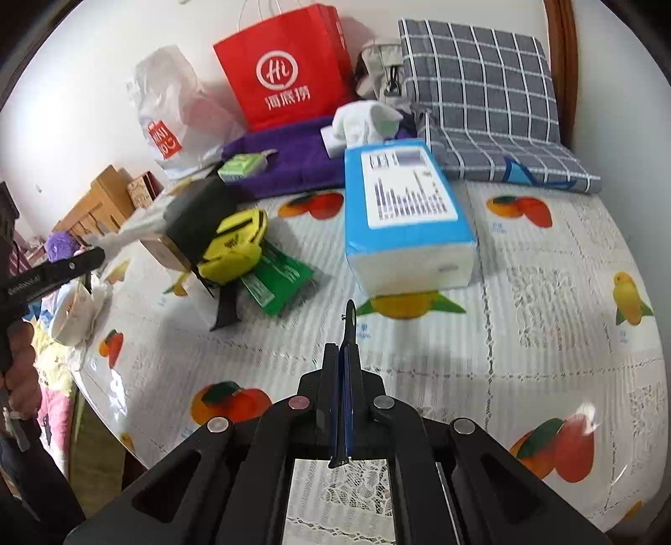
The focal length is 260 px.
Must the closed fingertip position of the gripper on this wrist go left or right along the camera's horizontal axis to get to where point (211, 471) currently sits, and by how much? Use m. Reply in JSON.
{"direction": "left", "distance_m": 0.034}

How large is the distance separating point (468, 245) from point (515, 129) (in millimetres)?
328

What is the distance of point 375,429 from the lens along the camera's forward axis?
0.232 feet

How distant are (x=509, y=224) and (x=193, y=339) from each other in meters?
0.34

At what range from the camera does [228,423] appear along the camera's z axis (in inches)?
2.56

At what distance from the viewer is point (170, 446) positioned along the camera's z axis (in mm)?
158

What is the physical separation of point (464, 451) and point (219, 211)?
0.35 m

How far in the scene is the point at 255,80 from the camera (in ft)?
1.21

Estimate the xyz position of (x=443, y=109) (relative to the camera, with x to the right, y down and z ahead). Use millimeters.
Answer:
(157, -268, 305)

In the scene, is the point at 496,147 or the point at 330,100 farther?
the point at 330,100

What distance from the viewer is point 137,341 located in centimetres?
23.9

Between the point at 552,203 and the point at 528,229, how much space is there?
0.258ft

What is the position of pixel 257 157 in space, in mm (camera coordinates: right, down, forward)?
(-134, -205, 364)

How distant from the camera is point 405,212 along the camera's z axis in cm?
17.3

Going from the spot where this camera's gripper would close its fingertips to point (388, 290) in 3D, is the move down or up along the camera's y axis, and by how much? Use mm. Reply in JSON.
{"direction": "up", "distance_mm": 33}

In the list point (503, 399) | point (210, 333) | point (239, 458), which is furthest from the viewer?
point (210, 333)

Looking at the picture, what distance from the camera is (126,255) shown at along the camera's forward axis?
1.240ft

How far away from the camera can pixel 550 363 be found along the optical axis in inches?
5.38

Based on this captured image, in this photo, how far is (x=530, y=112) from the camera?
260 mm

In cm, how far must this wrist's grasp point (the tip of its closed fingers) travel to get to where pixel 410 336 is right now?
7.1

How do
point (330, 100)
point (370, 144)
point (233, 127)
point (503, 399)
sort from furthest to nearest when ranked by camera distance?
point (233, 127), point (330, 100), point (370, 144), point (503, 399)

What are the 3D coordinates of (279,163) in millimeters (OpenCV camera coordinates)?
(-104, -205, 391)

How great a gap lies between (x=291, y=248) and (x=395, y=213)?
129mm

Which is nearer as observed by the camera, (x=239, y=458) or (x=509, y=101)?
(x=239, y=458)

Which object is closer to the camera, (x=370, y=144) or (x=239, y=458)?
(x=239, y=458)

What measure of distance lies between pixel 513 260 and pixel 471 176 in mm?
126

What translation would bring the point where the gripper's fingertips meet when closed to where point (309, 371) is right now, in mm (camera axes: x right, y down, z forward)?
(-25, 27, 53)
